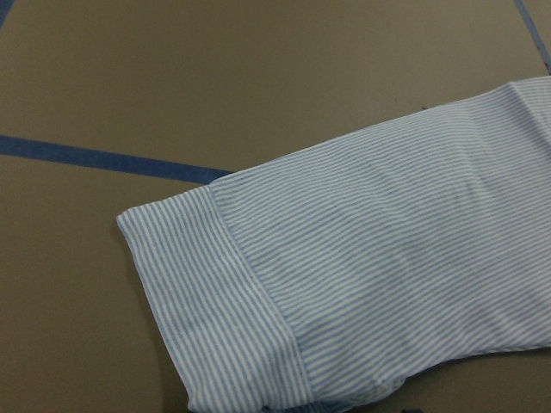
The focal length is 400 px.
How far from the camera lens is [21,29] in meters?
0.208

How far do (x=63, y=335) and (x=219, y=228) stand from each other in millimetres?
74

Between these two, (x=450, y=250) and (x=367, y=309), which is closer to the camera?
(x=367, y=309)

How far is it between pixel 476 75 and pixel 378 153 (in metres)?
0.132

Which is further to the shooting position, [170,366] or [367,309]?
[367,309]

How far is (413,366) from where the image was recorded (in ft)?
0.570

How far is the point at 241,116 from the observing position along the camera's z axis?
0.721 ft

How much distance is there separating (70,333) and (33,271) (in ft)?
0.095

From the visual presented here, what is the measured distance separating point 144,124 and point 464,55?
0.250 meters

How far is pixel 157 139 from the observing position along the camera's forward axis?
198mm

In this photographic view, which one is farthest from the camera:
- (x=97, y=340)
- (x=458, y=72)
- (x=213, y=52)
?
(x=458, y=72)

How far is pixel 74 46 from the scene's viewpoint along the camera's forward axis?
21.2 centimetres

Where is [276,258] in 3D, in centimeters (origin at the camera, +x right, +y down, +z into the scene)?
(0.0, 2.2, 18.0)

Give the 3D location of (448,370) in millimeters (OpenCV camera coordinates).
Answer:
(79, 73, 182)

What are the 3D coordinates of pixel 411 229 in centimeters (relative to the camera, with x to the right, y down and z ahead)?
(7.1, 1.1, 20.9)

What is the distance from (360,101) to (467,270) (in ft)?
0.387

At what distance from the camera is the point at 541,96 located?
0.305 meters

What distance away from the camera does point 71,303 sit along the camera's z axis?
0.502 feet

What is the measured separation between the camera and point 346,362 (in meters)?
0.160

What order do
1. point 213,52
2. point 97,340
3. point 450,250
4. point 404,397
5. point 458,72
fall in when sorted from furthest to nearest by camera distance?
point 458,72 > point 213,52 > point 450,250 > point 404,397 > point 97,340

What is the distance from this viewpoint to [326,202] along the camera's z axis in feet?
0.664

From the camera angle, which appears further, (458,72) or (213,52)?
(458,72)

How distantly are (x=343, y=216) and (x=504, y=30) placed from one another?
27.2 cm
